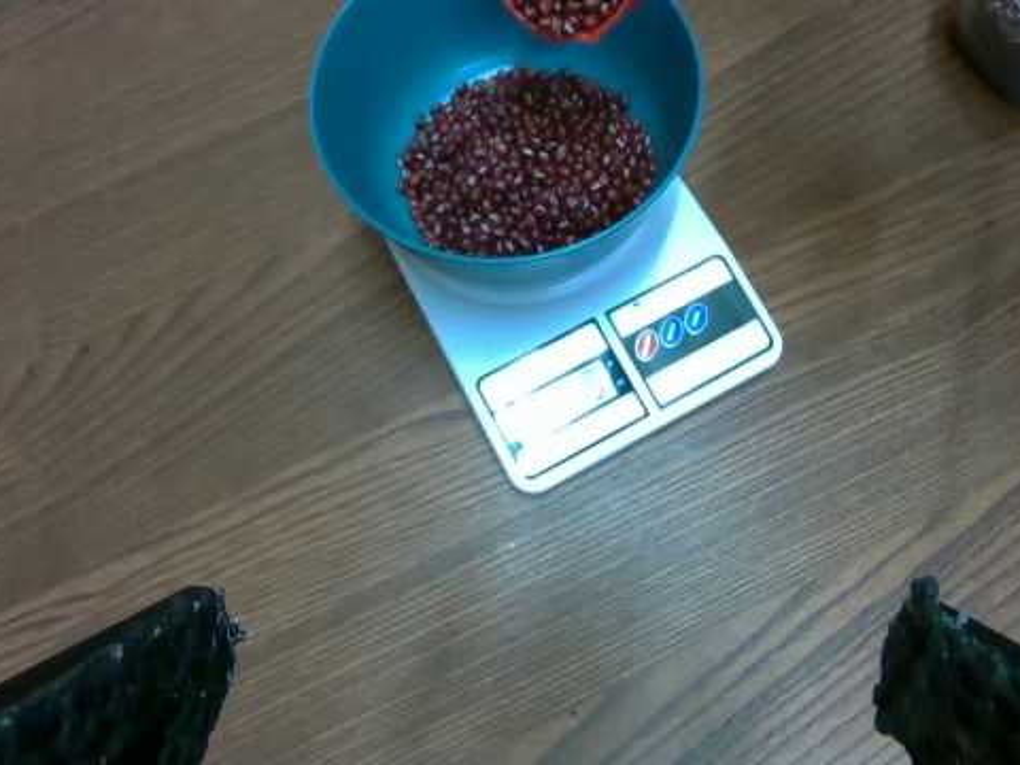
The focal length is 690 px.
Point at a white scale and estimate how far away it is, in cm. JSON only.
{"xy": [591, 353], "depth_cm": 34.4}
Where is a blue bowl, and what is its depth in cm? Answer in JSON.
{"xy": [406, 49], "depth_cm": 33.6}
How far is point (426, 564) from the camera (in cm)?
33.9
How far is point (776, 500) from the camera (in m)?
0.341
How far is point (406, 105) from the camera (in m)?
0.349
